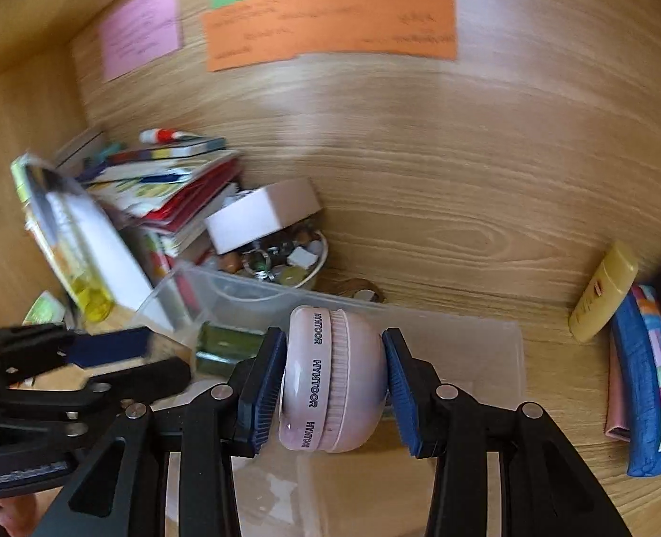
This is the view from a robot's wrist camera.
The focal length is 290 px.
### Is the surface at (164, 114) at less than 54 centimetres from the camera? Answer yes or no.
yes

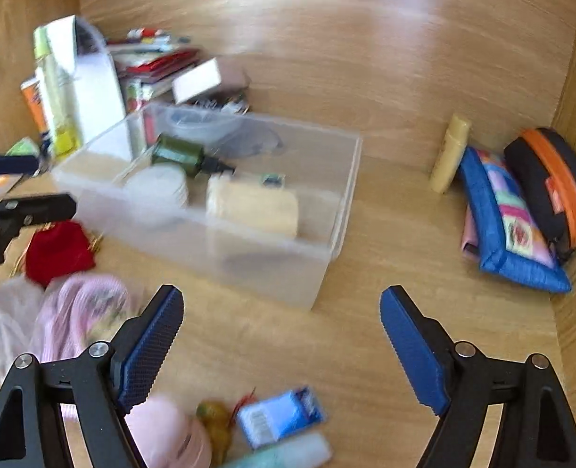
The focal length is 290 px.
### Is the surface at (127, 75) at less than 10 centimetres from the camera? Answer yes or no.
no

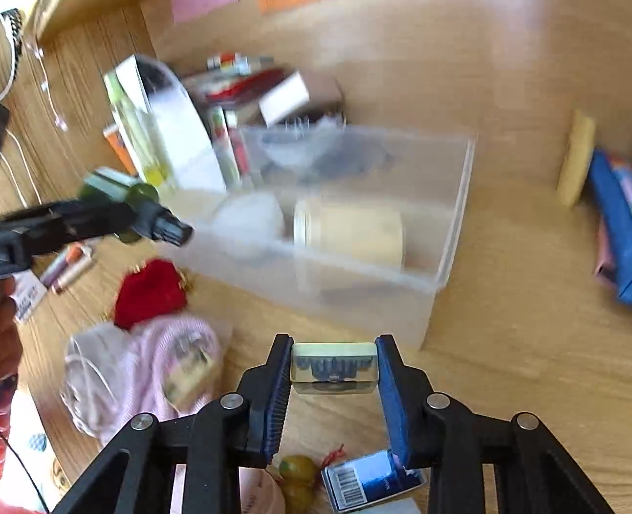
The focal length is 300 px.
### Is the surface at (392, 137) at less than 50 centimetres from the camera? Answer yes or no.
yes

